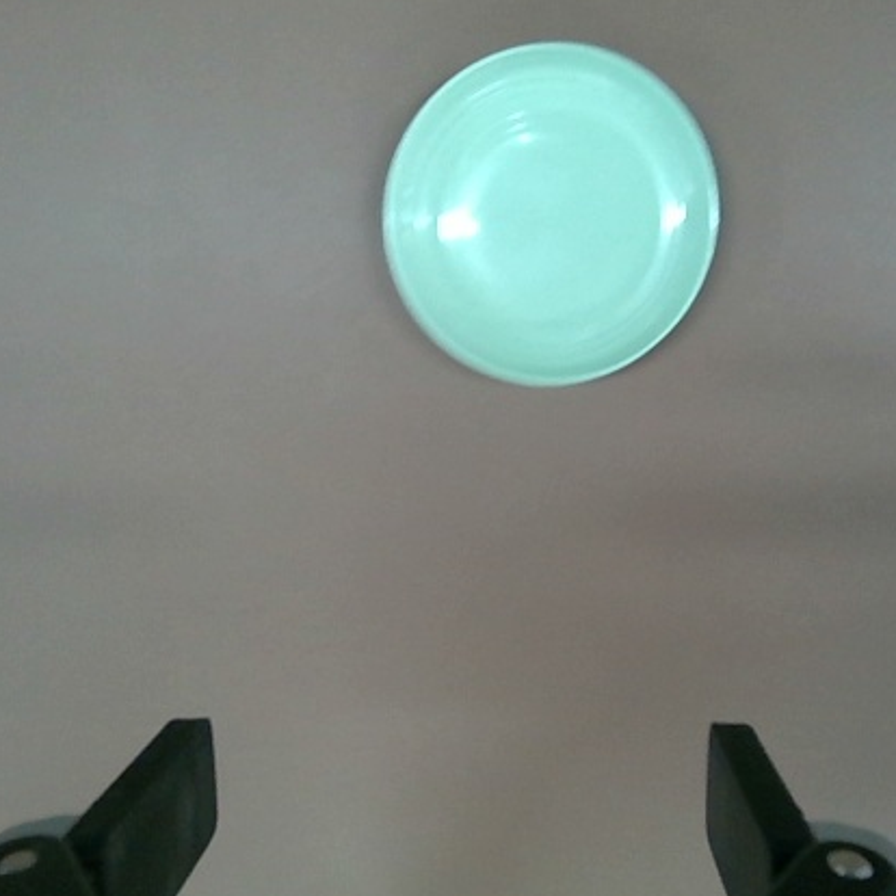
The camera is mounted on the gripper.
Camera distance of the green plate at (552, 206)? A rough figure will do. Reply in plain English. Along the camera's viewing axis, the green plate at (552, 206) is 21 in out.
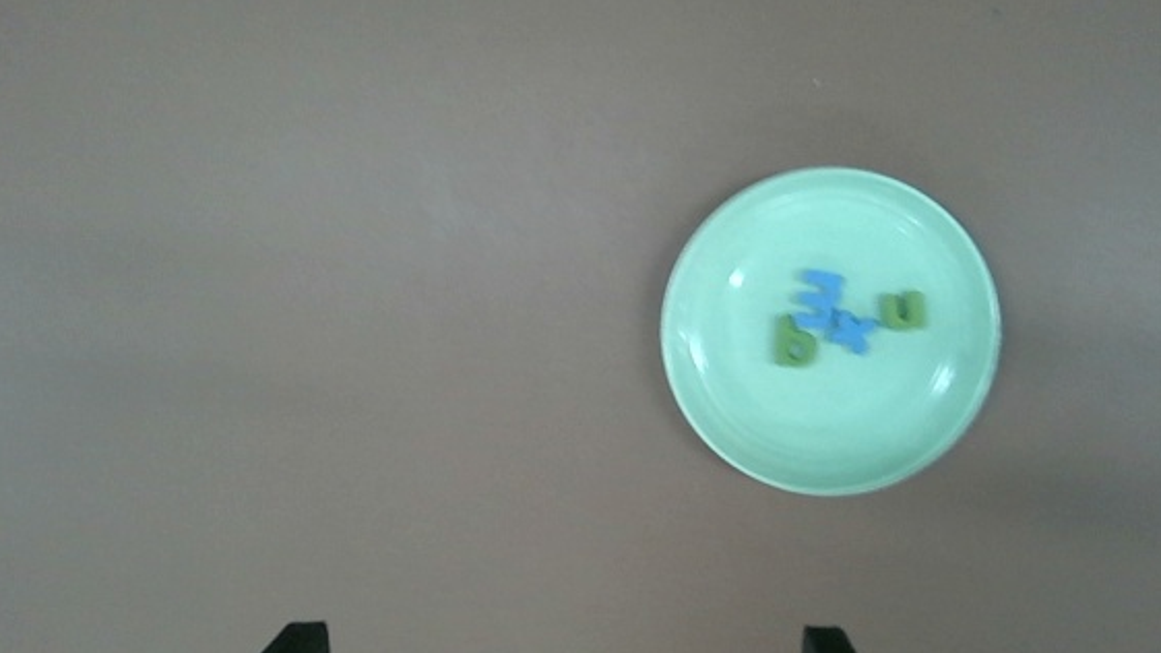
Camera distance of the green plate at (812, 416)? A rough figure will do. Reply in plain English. Along the camera's viewing axis, the green plate at (812, 416) is 20 in out.
